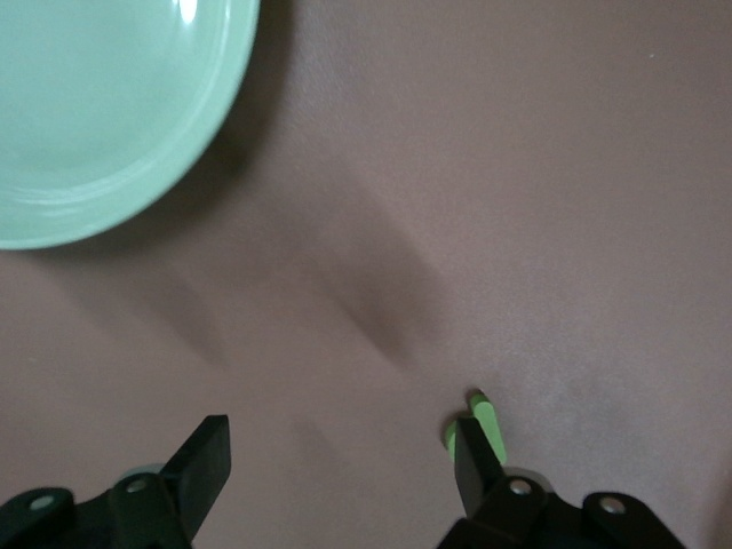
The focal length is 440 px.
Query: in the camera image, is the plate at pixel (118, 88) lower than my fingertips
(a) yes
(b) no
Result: (b)
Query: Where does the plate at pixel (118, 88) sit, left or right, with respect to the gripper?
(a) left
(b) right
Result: (a)
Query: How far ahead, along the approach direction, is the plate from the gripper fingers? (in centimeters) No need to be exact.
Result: 2 cm.
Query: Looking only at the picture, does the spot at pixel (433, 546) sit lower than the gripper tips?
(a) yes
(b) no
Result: (a)
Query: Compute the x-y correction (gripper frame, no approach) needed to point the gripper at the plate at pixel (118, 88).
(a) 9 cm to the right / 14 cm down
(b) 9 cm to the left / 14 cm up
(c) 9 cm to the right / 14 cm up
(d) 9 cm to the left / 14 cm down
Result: (b)
